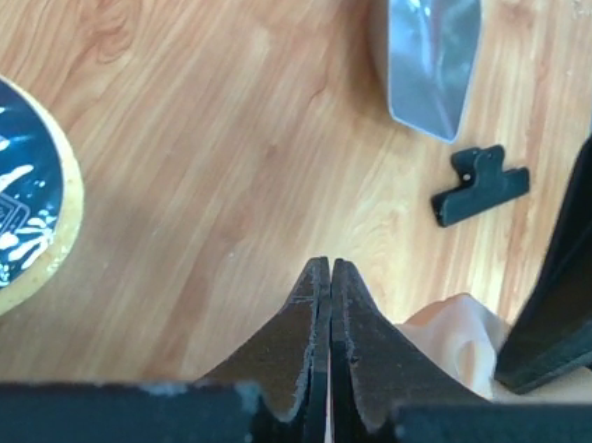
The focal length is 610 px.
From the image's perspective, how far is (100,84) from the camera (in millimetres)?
292

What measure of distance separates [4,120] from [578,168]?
0.656 feet

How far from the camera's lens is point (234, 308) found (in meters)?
0.305

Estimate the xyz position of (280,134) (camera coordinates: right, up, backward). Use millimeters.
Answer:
(-8, 49, -341)

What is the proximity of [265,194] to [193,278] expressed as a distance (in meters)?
0.062

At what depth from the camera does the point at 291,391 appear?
0.240ft

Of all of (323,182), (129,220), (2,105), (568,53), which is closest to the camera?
(2,105)

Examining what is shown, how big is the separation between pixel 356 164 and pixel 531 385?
231mm

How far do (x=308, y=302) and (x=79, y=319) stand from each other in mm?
182

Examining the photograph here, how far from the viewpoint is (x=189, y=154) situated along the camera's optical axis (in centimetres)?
31.0

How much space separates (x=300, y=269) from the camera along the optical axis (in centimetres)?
32.9

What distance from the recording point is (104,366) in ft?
0.877

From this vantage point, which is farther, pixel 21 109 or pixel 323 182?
pixel 323 182

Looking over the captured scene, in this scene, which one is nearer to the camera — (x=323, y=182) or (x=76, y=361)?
(x=76, y=361)

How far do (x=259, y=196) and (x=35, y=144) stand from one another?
12.3cm

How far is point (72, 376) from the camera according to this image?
0.260 meters

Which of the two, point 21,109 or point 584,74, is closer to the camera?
point 21,109

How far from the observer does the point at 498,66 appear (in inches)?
18.32

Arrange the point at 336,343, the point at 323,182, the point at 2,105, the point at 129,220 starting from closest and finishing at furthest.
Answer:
the point at 336,343 < the point at 2,105 < the point at 129,220 < the point at 323,182

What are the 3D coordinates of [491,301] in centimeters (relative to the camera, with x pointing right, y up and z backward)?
(13.3, -5.4, -40.3)

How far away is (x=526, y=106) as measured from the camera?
0.473 m

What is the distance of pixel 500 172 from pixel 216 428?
0.414 metres

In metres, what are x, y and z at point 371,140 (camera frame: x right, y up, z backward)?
(0.048, 0.051, -0.377)
